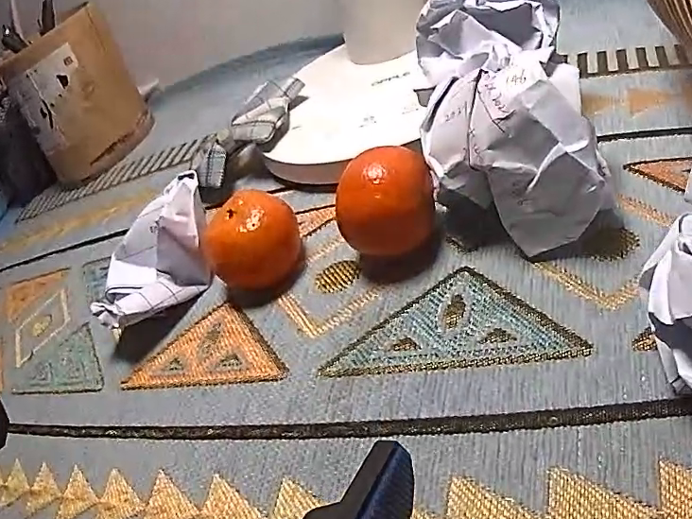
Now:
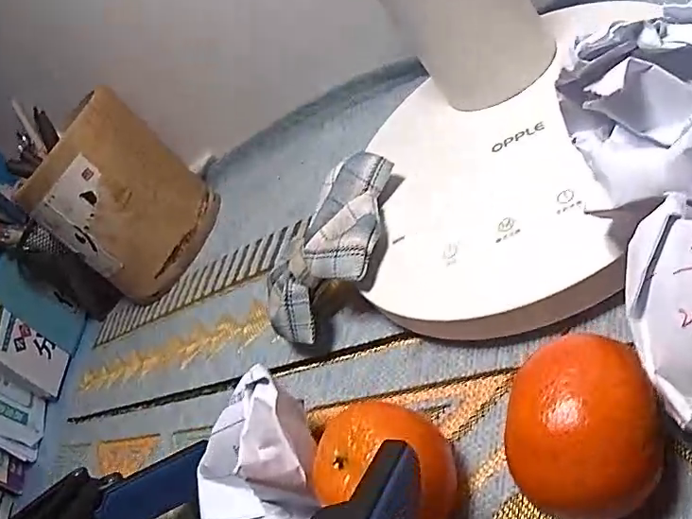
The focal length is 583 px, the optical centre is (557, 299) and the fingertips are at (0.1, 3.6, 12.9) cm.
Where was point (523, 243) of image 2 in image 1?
[375, 128]
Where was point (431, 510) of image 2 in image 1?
[277, 260]
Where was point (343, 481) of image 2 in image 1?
[232, 227]
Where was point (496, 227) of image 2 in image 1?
[362, 120]
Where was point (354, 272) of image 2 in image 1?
[263, 136]
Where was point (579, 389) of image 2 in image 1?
[385, 161]
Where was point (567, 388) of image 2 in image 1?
[378, 160]
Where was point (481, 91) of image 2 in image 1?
[375, 48]
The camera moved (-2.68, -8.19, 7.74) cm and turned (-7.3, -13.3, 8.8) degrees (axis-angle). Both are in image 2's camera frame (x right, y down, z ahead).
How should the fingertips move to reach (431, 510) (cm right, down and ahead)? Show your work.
Match in image 1: (277, 260)
Lens distortion: noticeable, but triangulation still works here
Corrected for the turn = (277, 260) rotated by (7.3, 13.3, -8.8) degrees = (419, 221)
Disparity in y = 221 - 510 = -289 px
Pixels from centre = 221 - 299 = -78 px
Depth = (focal length * move down - pixels from centre * move ahead) / disparity = (583 * (-8.19) - (-78) * 7.74) / (-289) = (-4774.77 - (-603.72)) / (-289) = -4171.05 / (-289) = 14.4 cm
Right of the camera ≈ -3.3 cm
Down from the camera ≈ 5.6 cm
Offset = (right, down, depth) - fingertips = (-3.3, 5.6, 14.4) - (0.1, 3.6, 12.9) = (-3.4, 2.0, 1.5) cm
Would the fingertips close on that exact spot? no
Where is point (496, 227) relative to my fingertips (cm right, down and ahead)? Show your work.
Match in image 1: (362, 120)
Lens distortion: too large to triangulate
Estimated depth ≈ 17.5 cm
Right of the camera = (x - centre x) * depth / focal length = (496 - 557) * 17.5 / 583 = -1.8 cm
Down from the camera = (y - centre y) * depth / focal length = (227 - 299) * 17.5 / 583 = -2.2 cm
Offset = (right, down, depth) - fingertips = (-1.8, -2.2, 17.5) - (0.1, 3.6, 12.9) = (-1.9, -5.8, 4.6) cm
Would the fingertips close on that exact spot? no
